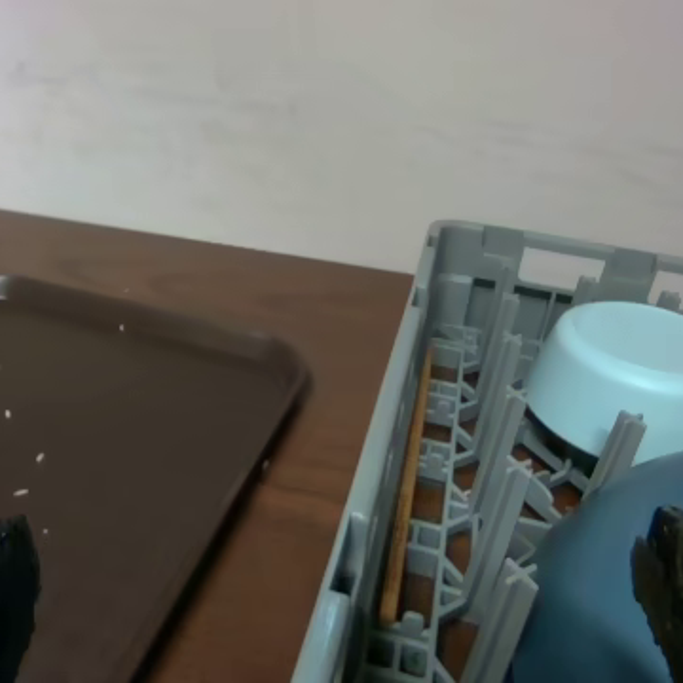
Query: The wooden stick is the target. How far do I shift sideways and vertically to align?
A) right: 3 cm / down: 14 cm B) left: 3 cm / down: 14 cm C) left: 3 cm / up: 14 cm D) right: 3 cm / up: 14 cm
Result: A
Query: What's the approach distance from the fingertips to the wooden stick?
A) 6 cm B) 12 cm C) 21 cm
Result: B
